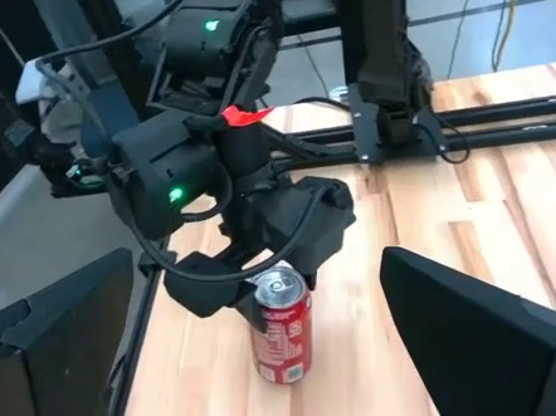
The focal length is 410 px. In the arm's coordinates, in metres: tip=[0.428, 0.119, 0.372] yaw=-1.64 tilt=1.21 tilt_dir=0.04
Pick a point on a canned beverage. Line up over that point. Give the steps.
Canned beverage: at (283, 344)
Going straight down, the gripper lands: below the picture
Error right in the picture ≈ -0.036 m
Error up in the picture ≈ 0.125 m
Picture right, in the arm's axes = (cos(yaw), sin(yaw)) = (cos(-1.64), sin(-1.64)) = (-0.069, -0.998)
Picture up, in the arm's axes = (-sin(yaw), cos(yaw)) = (0.998, -0.069)
Move = error right × picture right + error up × picture up = -0.036 × (-0.069, -0.998) + 0.125 × (0.998, -0.069) = (0.127, 0.027) m
New position = tip + move = (0.428, 0.119) + (0.127, 0.027) = (0.555, 0.146) m
Length of the move = √(0.127² + 0.027²) = 0.130 m
Lined up already (within 0.02 m)? 0.130 ≥ 0.02, so no
